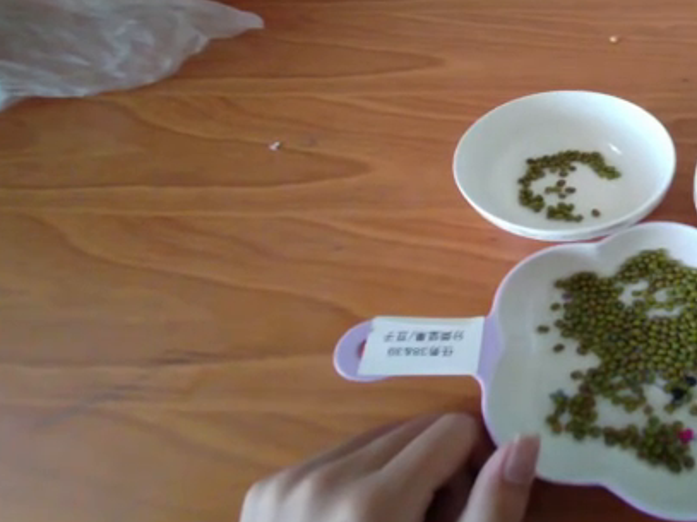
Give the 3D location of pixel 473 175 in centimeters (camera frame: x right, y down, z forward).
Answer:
(6.0, -5.5, 29.1)

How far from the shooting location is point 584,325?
0.27m

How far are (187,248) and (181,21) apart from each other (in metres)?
0.25

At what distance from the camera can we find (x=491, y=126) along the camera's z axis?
284 mm

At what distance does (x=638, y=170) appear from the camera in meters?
0.27

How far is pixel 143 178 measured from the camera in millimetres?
435

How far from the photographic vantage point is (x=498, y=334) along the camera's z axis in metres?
0.26

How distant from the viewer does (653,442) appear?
24.1 cm

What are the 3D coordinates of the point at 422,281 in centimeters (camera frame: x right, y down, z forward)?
(3.9, 1.7, 32.7)

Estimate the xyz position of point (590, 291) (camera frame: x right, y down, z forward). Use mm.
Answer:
(117, 28, 275)

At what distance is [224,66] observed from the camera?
46.5cm

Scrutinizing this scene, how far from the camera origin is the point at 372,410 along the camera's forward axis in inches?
12.14

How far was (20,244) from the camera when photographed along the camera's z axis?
1.456 ft
